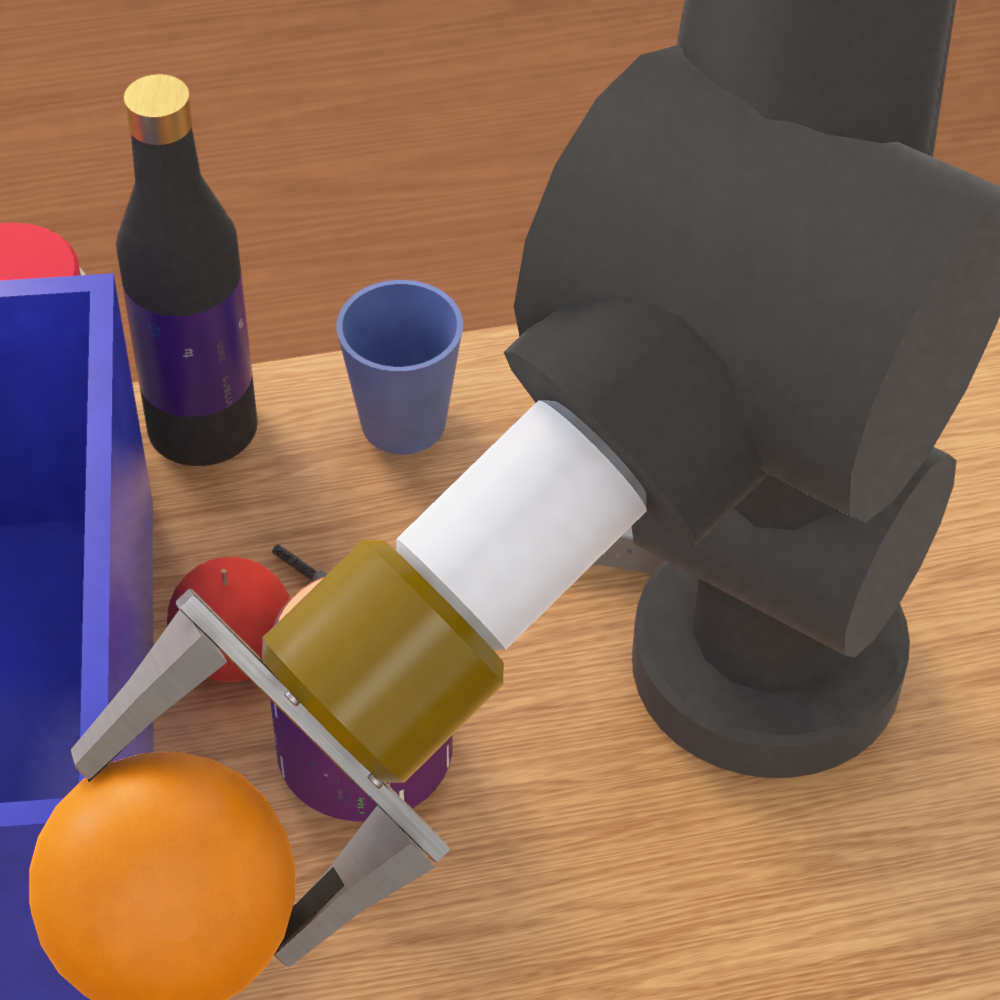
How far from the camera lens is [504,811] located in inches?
43.02

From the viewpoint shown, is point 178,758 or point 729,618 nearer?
point 178,758

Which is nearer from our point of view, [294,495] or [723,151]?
[723,151]

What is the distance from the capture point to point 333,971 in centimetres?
103.8

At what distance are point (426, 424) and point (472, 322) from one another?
4.138 ft

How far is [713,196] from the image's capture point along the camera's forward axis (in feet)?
2.057

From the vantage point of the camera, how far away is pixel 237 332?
1.173 m

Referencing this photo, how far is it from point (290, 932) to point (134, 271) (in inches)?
21.21

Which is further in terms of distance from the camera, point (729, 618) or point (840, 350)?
point (729, 618)

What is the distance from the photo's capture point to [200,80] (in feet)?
8.922

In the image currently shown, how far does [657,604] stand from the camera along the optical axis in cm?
112.8

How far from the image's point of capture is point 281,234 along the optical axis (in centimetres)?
255.4

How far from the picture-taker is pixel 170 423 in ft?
3.955

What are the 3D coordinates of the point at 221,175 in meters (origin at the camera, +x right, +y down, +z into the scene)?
(-0.317, -0.369, 2.614)

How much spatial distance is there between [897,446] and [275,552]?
57.9 cm

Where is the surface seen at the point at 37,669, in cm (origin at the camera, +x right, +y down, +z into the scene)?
(-22.9, 8.4, 114.0)

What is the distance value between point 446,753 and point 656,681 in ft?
0.350

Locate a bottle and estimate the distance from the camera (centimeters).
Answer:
(183, 288), 112.6 centimeters
